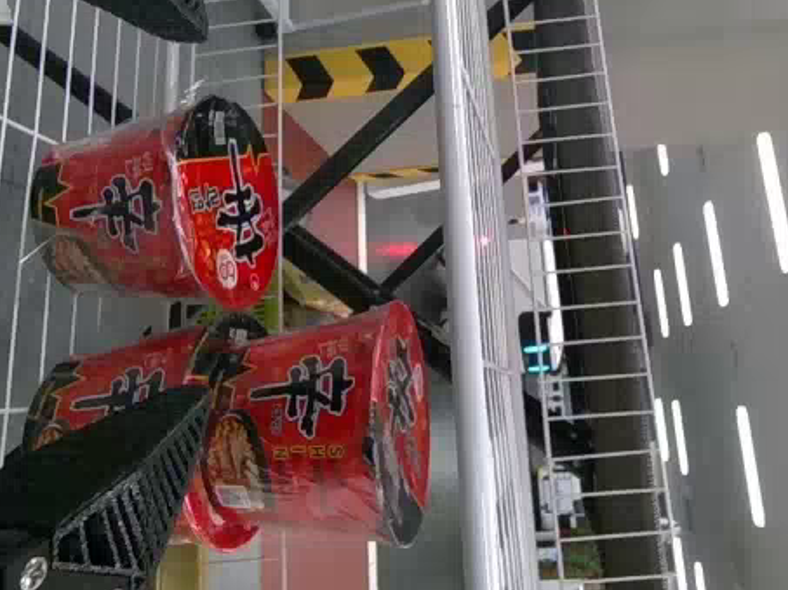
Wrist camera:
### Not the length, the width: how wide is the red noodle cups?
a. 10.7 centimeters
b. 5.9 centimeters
a.

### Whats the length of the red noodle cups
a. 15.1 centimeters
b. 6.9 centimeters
a.

